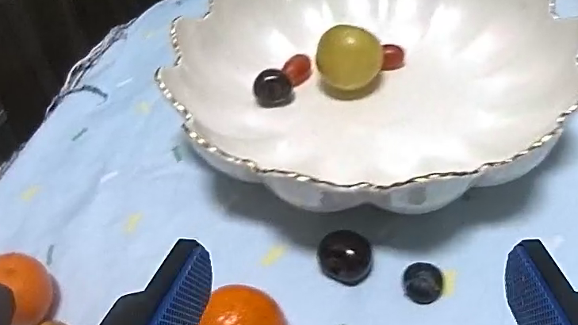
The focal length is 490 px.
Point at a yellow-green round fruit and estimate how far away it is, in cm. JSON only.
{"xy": [349, 53], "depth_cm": 32.4}
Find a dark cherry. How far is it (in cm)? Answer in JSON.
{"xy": [344, 253], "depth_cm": 23.2}
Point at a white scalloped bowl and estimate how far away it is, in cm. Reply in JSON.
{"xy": [490, 82], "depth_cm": 34.7}
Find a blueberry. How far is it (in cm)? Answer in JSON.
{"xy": [423, 282], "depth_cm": 22.5}
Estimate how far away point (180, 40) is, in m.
0.313
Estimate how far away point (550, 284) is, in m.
0.093
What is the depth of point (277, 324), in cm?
19.5
